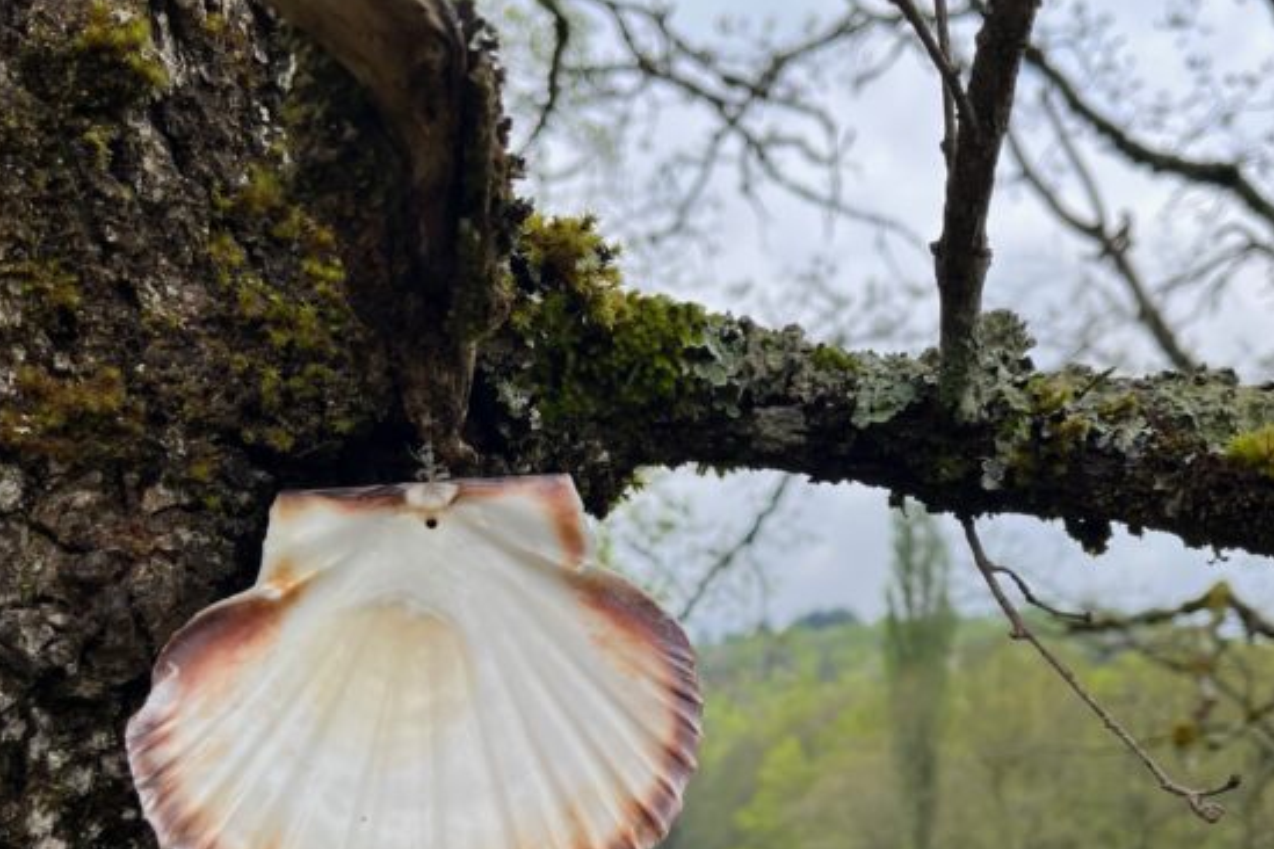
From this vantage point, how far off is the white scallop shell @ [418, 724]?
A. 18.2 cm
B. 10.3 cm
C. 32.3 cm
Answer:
C
